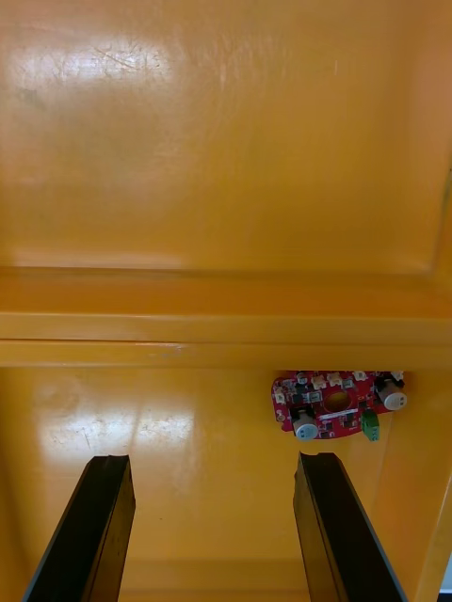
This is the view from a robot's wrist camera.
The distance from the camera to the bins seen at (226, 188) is 225 mm.
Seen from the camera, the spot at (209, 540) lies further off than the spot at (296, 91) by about 112 mm.
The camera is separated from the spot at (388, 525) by 295 mm.
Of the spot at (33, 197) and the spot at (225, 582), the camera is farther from the spot at (225, 582).
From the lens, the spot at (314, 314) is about 185 mm away.
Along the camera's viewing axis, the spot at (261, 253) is 237 mm out.
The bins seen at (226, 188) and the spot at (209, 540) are 296 mm apart.
